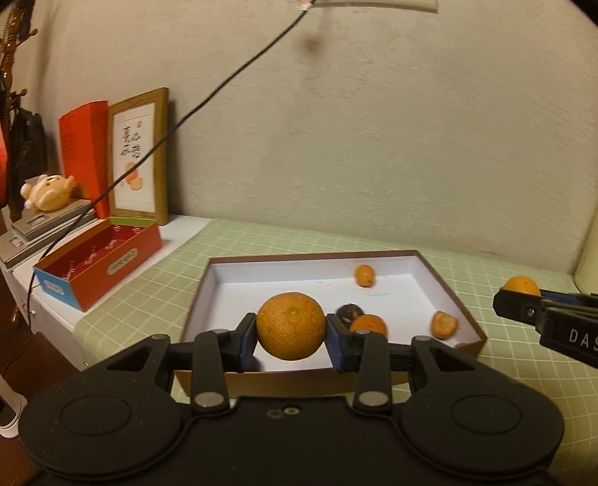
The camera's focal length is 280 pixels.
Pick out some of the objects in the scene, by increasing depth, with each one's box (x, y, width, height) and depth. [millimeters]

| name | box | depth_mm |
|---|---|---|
| dark round fruit | [336, 304, 28, 26] | 322 |
| white shallow box | [181, 250, 305, 147] | 395 |
| red box | [34, 218, 128, 93] | 444 |
| wooden picture frame | [107, 87, 62, 138] | 583 |
| red box | [59, 101, 51, 118] | 592 |

